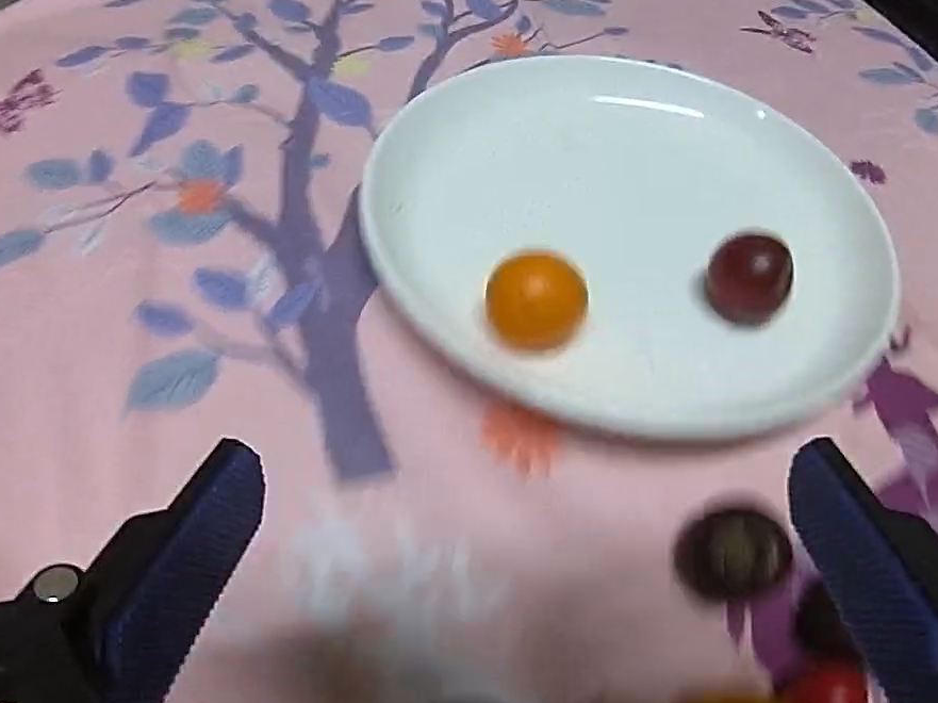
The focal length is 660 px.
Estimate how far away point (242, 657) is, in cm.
16.5
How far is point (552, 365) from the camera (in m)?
0.25
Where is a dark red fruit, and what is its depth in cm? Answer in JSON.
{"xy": [750, 277], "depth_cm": 26.4}
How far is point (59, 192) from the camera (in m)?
0.29
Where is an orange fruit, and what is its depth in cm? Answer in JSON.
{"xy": [537, 301], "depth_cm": 23.6}
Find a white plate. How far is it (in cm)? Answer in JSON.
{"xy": [630, 163], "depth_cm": 35.3}
